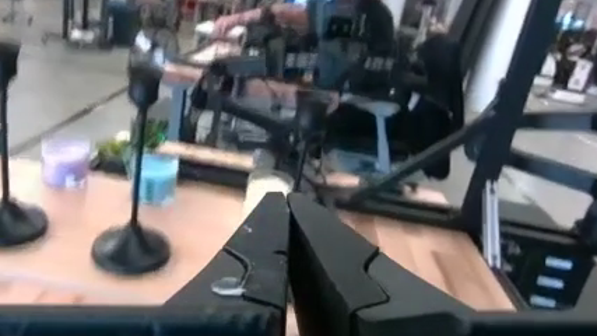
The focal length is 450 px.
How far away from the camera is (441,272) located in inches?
29.49

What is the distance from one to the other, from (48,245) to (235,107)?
0.616 m

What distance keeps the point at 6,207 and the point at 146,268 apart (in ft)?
0.495

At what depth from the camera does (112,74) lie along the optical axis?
14.951 ft

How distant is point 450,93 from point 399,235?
146.3 cm

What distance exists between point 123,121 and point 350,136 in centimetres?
194.9

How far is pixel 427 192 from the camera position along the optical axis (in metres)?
1.019

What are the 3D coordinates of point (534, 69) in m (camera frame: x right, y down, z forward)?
(0.395, -0.167, 0.802)

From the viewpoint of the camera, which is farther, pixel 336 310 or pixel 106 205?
pixel 106 205

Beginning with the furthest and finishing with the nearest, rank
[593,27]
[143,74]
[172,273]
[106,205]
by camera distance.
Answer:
[593,27] > [106,205] > [172,273] > [143,74]

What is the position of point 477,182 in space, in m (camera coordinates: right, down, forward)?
(0.329, 0.026, 0.888)

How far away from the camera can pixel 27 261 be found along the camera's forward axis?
360 millimetres

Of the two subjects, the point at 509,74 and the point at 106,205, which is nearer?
the point at 106,205

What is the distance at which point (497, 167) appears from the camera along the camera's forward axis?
34.33 inches

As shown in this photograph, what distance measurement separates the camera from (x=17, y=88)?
11.989 ft

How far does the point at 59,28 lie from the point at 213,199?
5.614 m

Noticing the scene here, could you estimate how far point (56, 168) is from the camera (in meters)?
0.466

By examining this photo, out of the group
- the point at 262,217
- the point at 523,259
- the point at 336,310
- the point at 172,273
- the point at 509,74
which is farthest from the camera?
the point at 523,259

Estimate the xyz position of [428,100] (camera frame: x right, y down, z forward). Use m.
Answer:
(0.599, -0.319, 2.184)

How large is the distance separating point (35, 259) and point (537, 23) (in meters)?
0.803

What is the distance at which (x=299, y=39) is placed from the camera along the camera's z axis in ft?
2.382

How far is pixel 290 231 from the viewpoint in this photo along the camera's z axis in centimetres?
8.8

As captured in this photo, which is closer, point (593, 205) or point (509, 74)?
point (509, 74)
